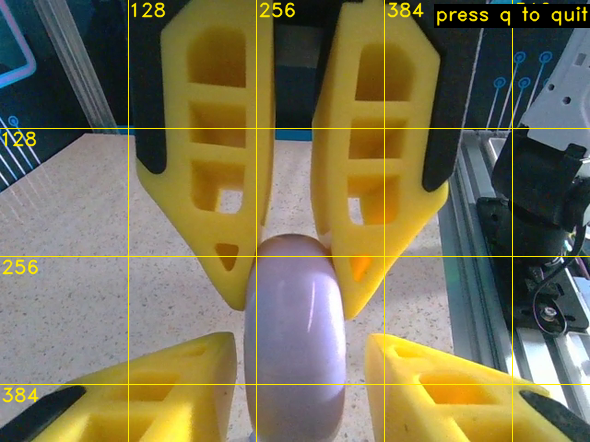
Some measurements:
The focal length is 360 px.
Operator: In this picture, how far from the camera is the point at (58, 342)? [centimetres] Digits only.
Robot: 36.5
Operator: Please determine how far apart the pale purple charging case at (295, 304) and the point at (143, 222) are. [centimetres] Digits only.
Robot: 49.4
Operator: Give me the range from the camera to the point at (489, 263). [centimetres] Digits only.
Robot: 40.8
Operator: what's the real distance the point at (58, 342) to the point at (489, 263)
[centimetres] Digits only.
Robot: 47.4
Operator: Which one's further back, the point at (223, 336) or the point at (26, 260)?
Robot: point at (26, 260)
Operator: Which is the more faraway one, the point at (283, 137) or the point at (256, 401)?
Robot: point at (283, 137)
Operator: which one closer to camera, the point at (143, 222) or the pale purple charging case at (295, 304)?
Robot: pale purple charging case at (295, 304)
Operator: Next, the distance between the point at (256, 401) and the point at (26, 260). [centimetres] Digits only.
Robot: 53.0
